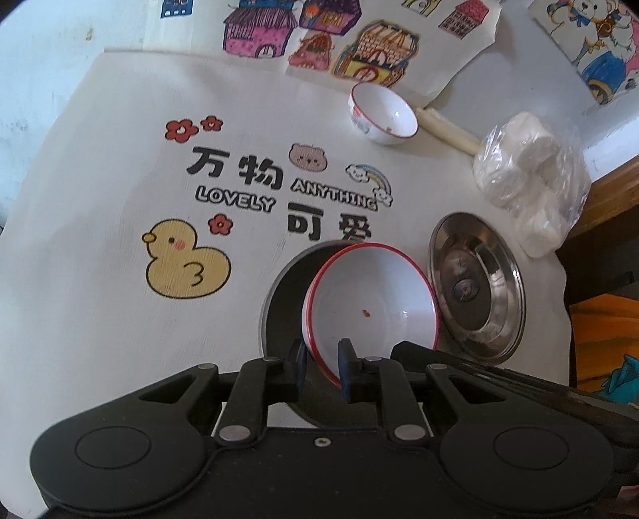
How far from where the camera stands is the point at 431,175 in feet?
1.141

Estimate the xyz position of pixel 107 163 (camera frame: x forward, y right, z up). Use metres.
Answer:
(0.196, -0.186, 0.097)

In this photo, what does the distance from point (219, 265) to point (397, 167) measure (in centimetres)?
23.3

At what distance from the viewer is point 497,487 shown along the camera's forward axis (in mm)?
37

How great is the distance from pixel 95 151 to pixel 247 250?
0.175m

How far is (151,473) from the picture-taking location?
0.041 metres

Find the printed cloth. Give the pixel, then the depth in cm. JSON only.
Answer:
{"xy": [100, 248], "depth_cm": 17.9}

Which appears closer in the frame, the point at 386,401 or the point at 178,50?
the point at 386,401

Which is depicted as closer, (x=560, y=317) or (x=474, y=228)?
(x=474, y=228)

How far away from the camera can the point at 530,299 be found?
14.31 inches

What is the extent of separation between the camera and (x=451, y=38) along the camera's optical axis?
0.805ft

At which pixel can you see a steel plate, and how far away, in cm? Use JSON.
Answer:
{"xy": [282, 296], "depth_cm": 17.1}

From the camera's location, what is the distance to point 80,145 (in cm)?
18.7

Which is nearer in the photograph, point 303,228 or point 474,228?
point 303,228

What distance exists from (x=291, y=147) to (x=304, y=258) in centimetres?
15.0

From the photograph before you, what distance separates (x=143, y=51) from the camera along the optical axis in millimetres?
235

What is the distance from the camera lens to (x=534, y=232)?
35.1 centimetres

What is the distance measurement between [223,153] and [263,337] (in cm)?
17.5

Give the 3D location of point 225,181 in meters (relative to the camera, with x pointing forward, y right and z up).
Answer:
(0.236, -0.082, 0.079)
